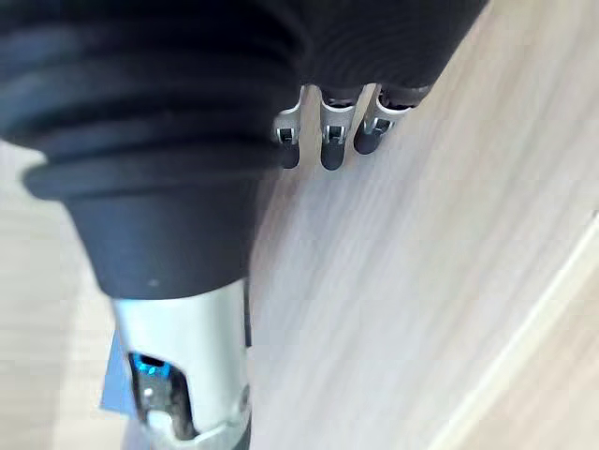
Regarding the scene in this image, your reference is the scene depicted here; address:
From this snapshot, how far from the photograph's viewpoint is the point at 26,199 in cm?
29.6

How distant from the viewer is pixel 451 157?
0.464ft

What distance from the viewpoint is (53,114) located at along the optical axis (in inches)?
1.72

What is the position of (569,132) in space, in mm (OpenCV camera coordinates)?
(116, -43, 116)

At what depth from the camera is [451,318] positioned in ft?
0.457

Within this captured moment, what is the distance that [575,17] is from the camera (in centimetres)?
10.9

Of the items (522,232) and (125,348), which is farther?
(522,232)

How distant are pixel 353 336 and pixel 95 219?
162 millimetres

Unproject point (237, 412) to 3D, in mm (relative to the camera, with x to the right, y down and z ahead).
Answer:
(-13, 43, 69)

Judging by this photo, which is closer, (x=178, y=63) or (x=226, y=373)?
(x=178, y=63)

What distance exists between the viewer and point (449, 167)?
0.142 metres

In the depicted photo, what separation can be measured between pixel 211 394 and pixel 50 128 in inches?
2.31

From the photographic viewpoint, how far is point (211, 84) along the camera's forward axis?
0.045 m

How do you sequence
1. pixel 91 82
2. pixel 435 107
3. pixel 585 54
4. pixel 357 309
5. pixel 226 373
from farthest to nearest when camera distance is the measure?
pixel 357 309
pixel 435 107
pixel 585 54
pixel 226 373
pixel 91 82

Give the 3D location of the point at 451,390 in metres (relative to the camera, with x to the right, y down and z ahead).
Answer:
(0.078, 0.075, 0.138)

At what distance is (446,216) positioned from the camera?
0.143 m

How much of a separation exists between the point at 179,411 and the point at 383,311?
13.0cm

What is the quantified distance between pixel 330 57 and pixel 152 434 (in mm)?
97

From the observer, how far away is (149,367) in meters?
0.061

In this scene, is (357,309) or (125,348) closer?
(125,348)

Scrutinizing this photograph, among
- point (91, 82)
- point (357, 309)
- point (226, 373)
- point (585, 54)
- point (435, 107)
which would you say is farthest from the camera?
point (357, 309)
